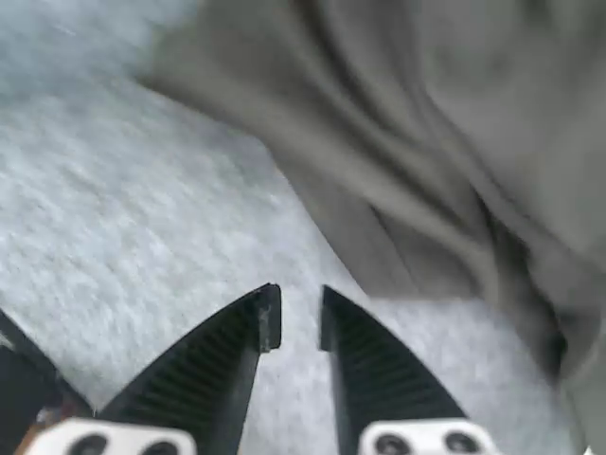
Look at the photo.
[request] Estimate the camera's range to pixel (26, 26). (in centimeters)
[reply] 12.0
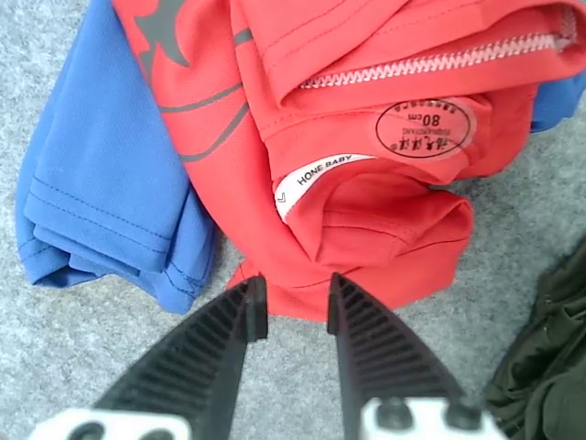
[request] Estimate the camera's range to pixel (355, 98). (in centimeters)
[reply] 13.7
